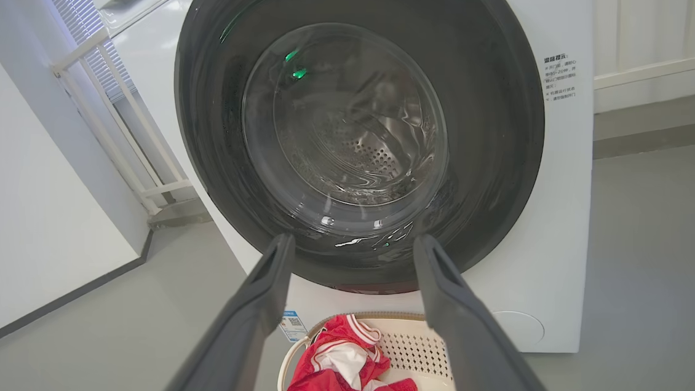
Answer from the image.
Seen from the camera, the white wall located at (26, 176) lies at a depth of 112 cm.
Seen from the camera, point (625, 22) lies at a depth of 86 cm.
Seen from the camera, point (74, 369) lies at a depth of 86 cm.
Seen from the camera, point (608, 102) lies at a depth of 102 cm.
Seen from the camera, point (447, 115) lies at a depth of 33 cm.
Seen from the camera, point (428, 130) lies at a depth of 38 cm.
